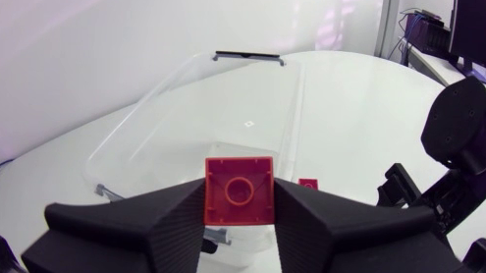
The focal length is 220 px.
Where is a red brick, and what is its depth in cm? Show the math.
Position in the image: (240, 192)
Opposite edges: (238, 157), (238, 225)
Size in pixels = 225 − 157 = 68 px
Actual size ≈ 3.2 cm
Distance = focal length × actual size ÷ size in pixels = 220 × 3.2 ÷ 68 = 10.4 cm
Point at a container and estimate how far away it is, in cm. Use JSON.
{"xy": [229, 101], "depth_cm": 39.6}
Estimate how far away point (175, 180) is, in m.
0.319
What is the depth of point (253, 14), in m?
0.665
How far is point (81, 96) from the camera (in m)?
0.495
